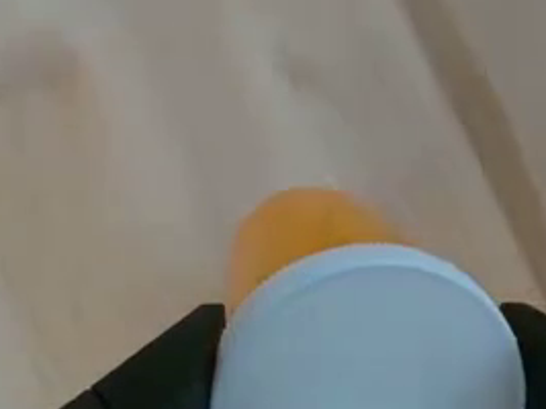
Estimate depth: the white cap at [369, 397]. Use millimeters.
About 85 millimeters.
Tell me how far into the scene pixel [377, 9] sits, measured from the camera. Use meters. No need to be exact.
About 0.18 meters.
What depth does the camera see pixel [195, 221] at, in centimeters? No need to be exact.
About 19 centimeters.
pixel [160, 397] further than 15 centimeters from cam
No.
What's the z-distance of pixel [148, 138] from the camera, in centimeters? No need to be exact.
About 19 centimeters.
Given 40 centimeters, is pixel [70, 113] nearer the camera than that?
Yes.
